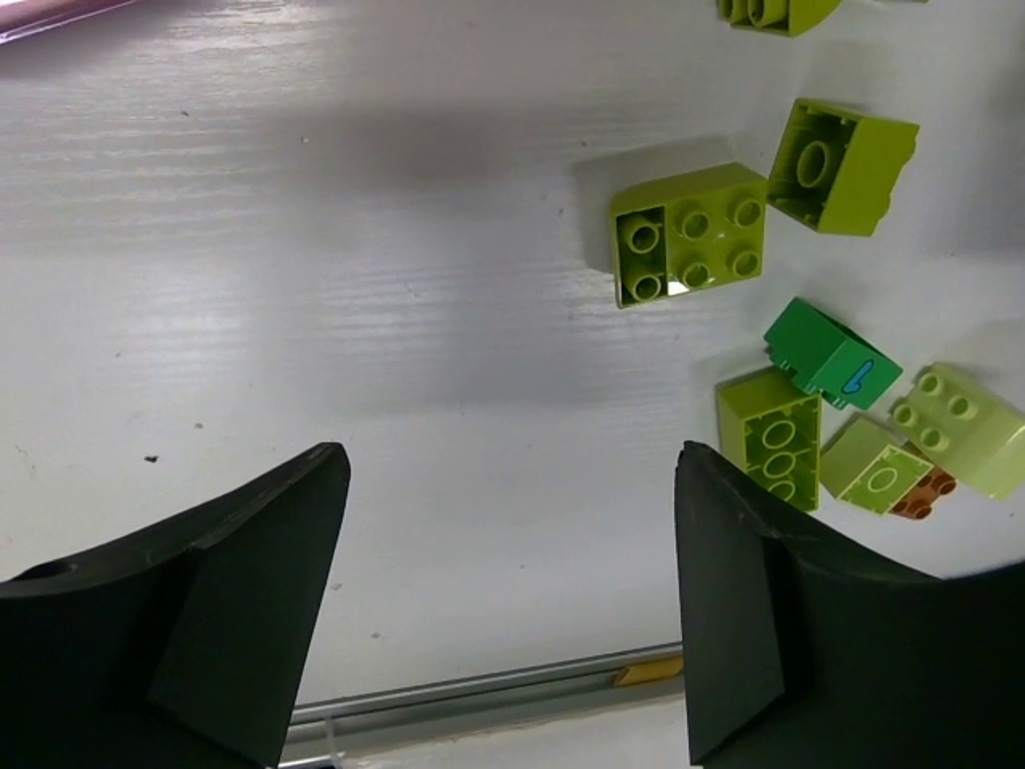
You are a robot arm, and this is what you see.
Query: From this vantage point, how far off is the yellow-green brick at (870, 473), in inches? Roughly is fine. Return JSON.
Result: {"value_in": 10}
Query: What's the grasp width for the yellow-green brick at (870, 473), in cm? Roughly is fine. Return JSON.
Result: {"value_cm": 4}
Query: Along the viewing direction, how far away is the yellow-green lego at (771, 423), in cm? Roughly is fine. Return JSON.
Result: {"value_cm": 23}
